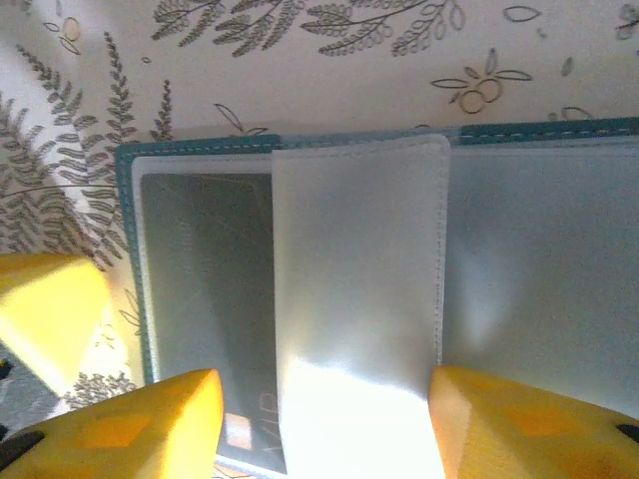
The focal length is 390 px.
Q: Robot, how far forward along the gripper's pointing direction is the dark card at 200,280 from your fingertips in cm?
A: 3.4 cm
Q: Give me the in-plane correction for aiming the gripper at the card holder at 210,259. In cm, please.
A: 3.5 cm left and 1.7 cm up
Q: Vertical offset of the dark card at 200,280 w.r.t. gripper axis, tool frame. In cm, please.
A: 0.9 cm up
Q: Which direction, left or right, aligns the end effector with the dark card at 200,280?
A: Left
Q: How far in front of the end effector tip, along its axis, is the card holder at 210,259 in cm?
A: 3.4 cm
